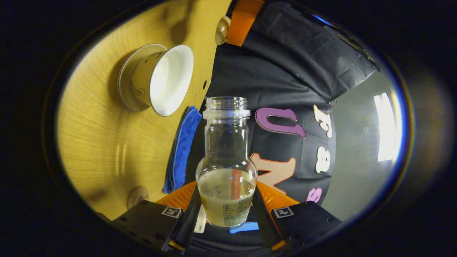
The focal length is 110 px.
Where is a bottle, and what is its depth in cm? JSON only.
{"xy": [226, 173], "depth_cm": 9.4}
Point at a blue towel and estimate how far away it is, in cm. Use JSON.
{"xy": [191, 112], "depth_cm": 40.9}
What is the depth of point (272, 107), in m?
0.77
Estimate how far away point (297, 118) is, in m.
0.77
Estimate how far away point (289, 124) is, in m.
0.71
